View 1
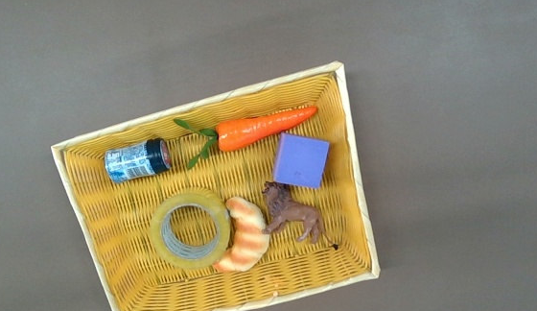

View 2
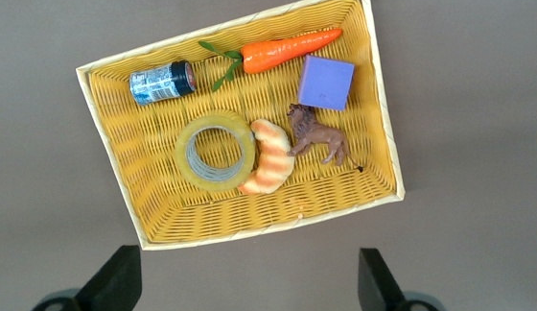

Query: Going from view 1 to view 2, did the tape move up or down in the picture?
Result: Up
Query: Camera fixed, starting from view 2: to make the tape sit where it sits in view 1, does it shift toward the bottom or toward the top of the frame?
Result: Toward the bottom
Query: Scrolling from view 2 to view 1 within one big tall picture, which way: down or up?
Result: Up
